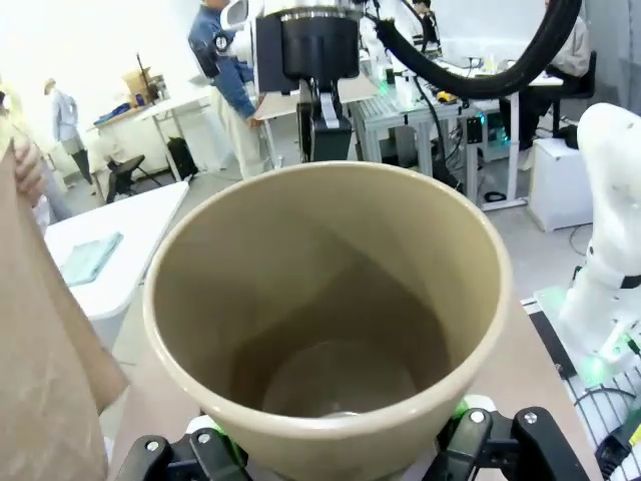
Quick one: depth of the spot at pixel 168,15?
2.893 m.

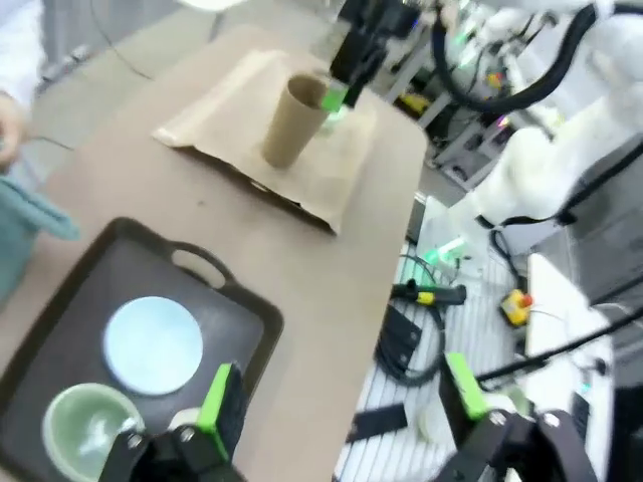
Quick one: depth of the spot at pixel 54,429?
0.219 m.

